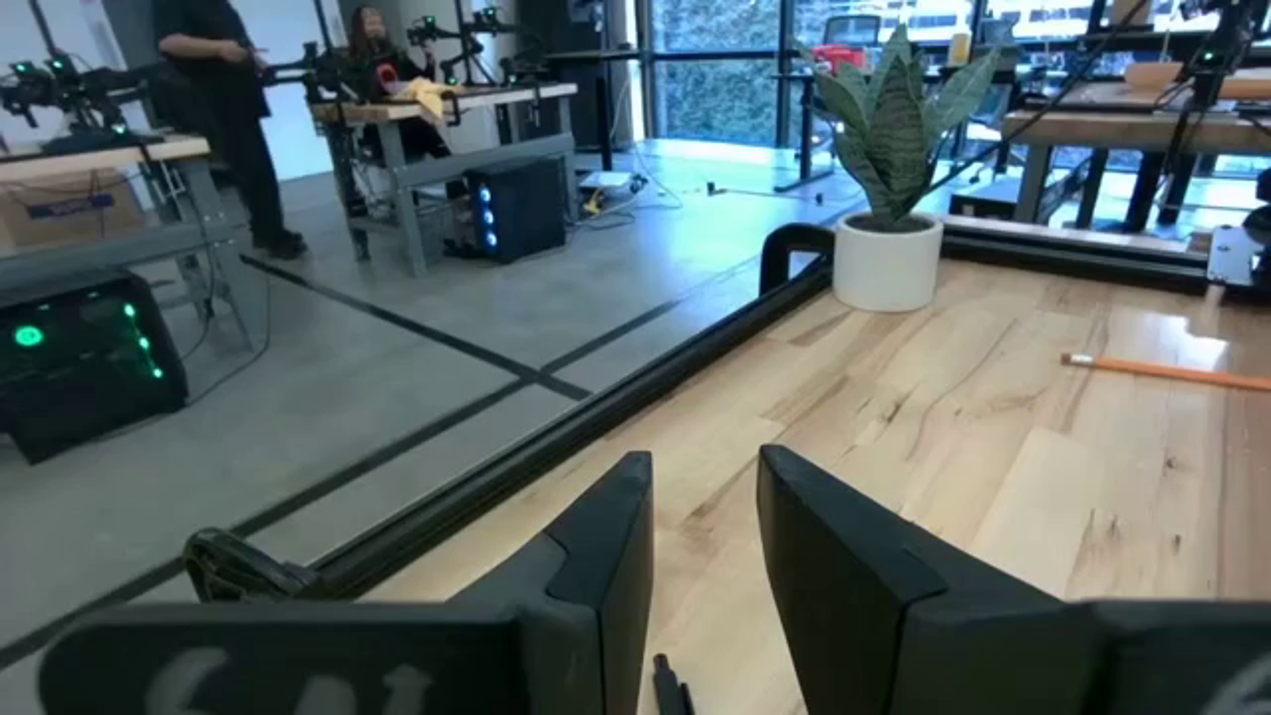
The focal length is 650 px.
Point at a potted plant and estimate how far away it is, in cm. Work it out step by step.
Pixel: (894, 122)
Opposite edges: (841, 301), (911, 52)
Span in pixels = sqrt((911 - 841)^2 + (301 - 52)^2) = 259 px
Actual span ≈ 22.2 cm
Depth = focal length * actual span / span in pixels = 650 * 22.2 / 259 = 55.7 cm
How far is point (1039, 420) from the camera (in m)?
0.432
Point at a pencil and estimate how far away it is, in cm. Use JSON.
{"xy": [1105, 364], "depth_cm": 49.1}
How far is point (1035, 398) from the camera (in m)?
0.456
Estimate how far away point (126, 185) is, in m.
2.646
